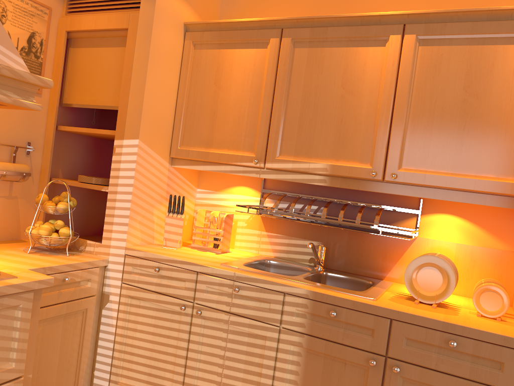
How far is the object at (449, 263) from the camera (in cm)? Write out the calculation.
Edge pixels: (426, 253), (456, 286)
Physical span: about 19.4 cm
Apparent span = sqrt((456 - 426)^2 + (286 - 253)^2) = 45 px
Focal length: about 450 px
Depth = focal length * physical span / apparent span = 450 * 19.4 / 45 = 194.0 cm
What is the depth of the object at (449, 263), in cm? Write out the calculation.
Edge pixels: (426, 253), (456, 286)
Physical span: about 19.5 cm
Apparent span = sqrt((456 - 426)^2 + (286 - 253)^2) = 45 px
Depth = focal length * physical span / apparent span = 450 * 19.5 / 45 = 195.0 cm
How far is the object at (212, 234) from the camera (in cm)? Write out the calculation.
Edge pixels: (218, 211), (213, 252)
Physical span: about 24.0 cm
Apparent span = sqrt((218 - 213)^2 + (252 - 211)^2) = 41 px
Depth = focal length * physical span / apparent span = 450 * 24.0 / 41 = 263.4 cm
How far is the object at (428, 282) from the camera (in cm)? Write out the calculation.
Edge pixels: (404, 278), (457, 278)
Physical span: about 22.6 cm
Apparent span = 457 - 404 = 53 px
Depth = focal length * physical span / apparent span = 450 * 22.6 / 53 = 191.9 cm
